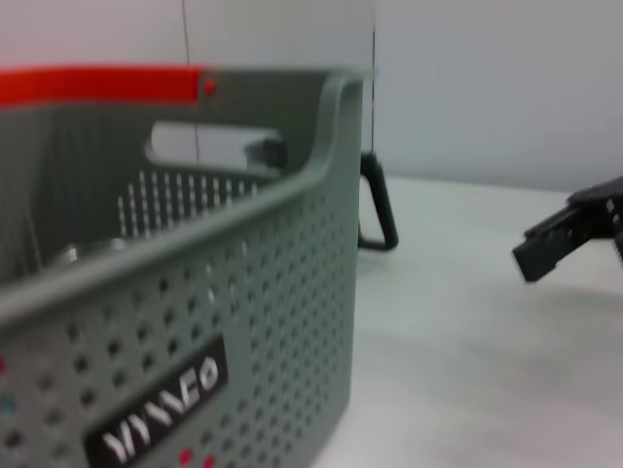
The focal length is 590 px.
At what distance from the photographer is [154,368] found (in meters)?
0.174

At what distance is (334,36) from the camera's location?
2.522 ft

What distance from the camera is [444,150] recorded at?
33.52 inches

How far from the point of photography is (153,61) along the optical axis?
1.653 feet

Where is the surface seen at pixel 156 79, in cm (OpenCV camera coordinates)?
(-9.5, -10.1, 37.9)

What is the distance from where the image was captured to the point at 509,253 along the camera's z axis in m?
0.567

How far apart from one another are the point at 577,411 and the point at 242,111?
259 millimetres

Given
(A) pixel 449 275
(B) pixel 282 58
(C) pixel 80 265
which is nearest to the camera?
(C) pixel 80 265

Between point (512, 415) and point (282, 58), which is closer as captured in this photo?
point (512, 415)

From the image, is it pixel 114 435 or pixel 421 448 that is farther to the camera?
pixel 421 448

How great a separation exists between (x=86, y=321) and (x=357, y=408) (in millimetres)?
228

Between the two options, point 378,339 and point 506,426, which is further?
point 378,339

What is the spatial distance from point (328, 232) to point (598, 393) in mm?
206

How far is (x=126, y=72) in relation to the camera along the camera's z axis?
0.386 meters

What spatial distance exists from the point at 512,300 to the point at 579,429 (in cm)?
15.9

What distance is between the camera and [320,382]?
283 millimetres

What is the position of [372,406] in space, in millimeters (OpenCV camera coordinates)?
(39, 98, 348)

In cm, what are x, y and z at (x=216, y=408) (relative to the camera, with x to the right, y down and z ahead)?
(-3.0, 5.8, 20.4)

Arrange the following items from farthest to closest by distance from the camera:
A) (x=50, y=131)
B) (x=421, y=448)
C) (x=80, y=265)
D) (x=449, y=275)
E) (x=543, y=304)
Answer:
(x=449, y=275) > (x=543, y=304) > (x=50, y=131) > (x=421, y=448) > (x=80, y=265)

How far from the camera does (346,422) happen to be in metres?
0.334

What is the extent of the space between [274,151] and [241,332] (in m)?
0.307

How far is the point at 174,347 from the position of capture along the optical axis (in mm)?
180

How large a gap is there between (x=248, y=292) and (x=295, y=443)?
90mm
